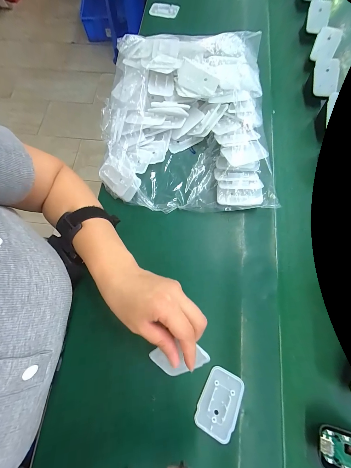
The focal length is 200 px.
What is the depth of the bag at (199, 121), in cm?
33.2
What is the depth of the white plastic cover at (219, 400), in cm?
24.3
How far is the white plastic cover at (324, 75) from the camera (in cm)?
35.4
